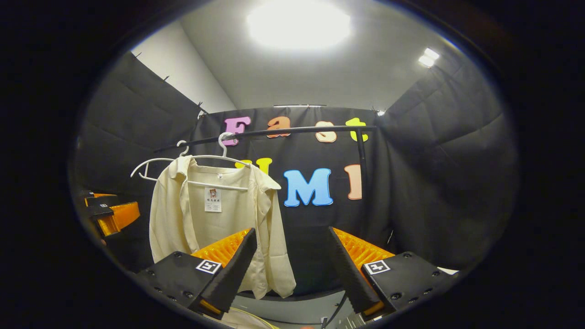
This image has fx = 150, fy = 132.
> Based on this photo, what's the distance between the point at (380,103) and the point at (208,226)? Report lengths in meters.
3.633 meters
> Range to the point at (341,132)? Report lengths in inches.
45.1 inches
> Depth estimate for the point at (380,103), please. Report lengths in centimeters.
255.2 centimeters
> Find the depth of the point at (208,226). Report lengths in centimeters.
34.6 centimeters
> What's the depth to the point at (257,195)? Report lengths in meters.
0.431 meters
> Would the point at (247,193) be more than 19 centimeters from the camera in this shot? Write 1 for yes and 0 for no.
1
